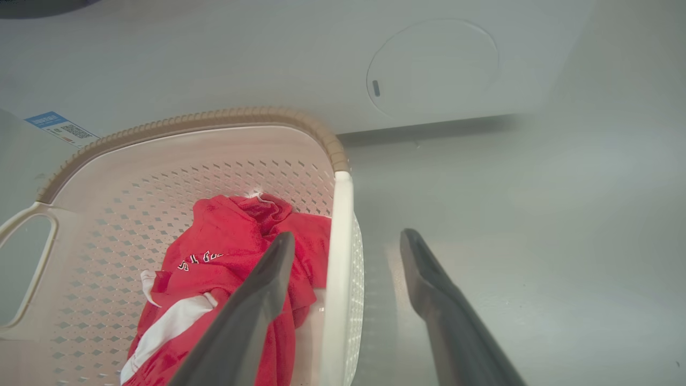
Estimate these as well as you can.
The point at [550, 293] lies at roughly 213 millimeters from the camera.
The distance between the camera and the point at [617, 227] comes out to 207 millimeters.
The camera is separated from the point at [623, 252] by 199 millimeters.
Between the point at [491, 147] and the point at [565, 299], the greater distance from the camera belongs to the point at [491, 147].
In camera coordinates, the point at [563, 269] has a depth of 214 millimeters.
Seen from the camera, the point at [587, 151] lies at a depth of 234 millimeters.
